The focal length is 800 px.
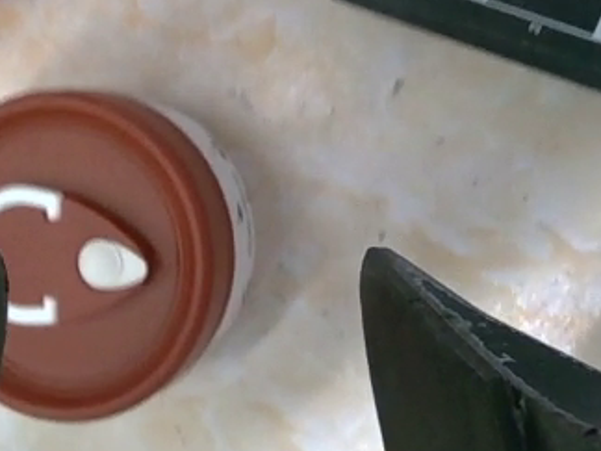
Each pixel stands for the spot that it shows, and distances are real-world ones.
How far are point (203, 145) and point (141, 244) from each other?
0.152 feet

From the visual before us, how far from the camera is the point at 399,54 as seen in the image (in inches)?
11.86

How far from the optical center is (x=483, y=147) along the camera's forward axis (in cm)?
30.0

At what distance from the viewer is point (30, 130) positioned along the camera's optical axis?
263 millimetres

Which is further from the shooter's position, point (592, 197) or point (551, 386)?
point (592, 197)

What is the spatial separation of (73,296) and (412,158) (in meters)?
0.133

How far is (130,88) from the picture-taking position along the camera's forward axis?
321 millimetres

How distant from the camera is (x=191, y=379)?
331mm

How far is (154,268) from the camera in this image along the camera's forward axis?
0.260m

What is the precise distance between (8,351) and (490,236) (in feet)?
0.580

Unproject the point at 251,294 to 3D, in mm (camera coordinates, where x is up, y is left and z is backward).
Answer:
(-27, 21, -323)

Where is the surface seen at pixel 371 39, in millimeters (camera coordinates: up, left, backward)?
(70, -26, -303)

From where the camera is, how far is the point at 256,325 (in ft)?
1.062

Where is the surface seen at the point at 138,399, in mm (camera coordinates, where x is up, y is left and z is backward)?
(-57, 54, -266)

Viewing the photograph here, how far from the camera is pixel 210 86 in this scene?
0.316 metres

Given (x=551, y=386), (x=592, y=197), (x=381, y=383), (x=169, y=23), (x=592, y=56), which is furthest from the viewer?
(x=169, y=23)

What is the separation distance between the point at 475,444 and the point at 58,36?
280mm

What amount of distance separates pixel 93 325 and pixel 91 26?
0.130 m

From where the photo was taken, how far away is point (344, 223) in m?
0.313

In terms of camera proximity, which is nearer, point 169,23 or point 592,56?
point 592,56

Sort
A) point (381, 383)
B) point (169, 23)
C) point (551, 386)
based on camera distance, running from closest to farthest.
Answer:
1. point (551, 386)
2. point (381, 383)
3. point (169, 23)

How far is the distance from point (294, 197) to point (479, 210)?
0.069m

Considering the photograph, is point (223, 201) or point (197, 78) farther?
point (197, 78)
